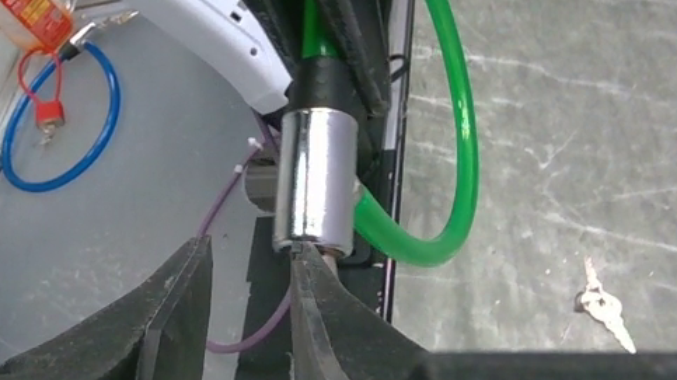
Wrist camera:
Question: Given the gripper's current pointing direction, how far ahead of the fingertips is the thin silvery metal key?
Answer: Approximately 13.0 centimetres

Question: Where is the thin silvery metal key left-right relative to the gripper fingers, and how far?
Answer: Right 24.3 centimetres

